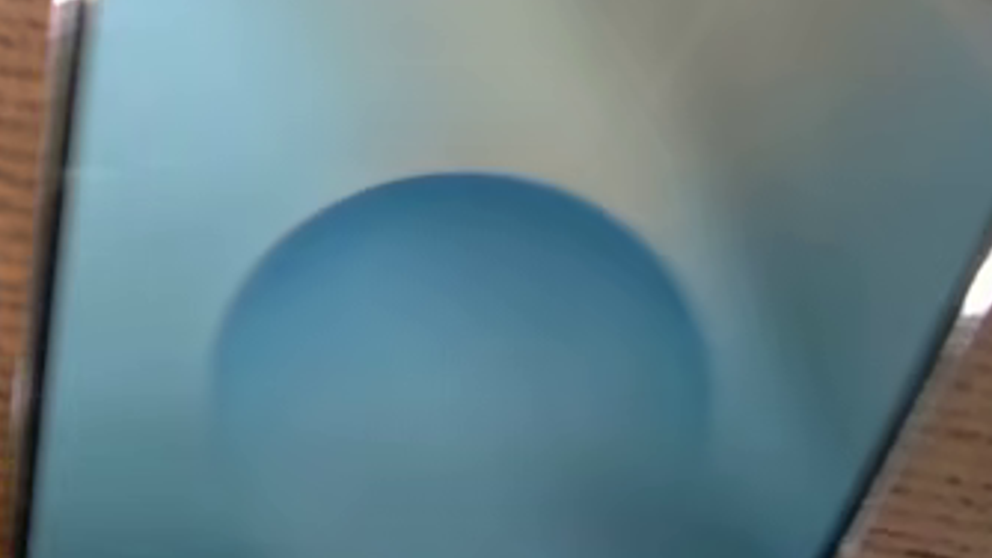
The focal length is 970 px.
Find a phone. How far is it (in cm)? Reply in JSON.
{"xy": [580, 81], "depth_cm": 6.9}
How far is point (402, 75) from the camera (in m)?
0.07
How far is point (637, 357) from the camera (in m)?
0.08
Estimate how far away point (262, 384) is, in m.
0.08
